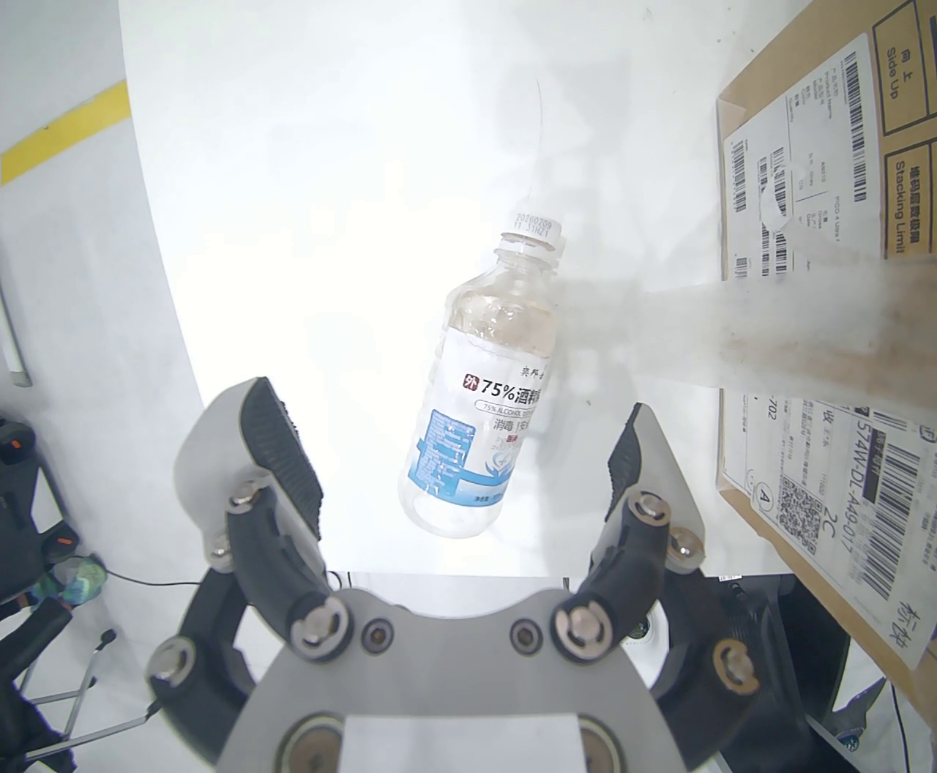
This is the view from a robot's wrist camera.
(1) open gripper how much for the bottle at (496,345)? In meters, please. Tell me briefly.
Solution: The width across the bottle at (496,345) works out to 0.060 meters.
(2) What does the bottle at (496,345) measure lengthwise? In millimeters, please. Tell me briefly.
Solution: Physically, the bottle at (496,345) is about 174 millimeters in length.
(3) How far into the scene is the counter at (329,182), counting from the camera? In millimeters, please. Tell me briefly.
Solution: In this image, the depth of the counter at (329,182) is roughly 218 millimeters.
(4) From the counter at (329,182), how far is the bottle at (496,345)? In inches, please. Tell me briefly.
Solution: distance from the counter at (329,182) to the bottle at (496,345) is roughly 6.2 inches
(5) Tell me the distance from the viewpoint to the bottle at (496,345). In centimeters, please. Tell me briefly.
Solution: Looking through the camera, the bottle at (496,345) is about 16.6 centimeters away.
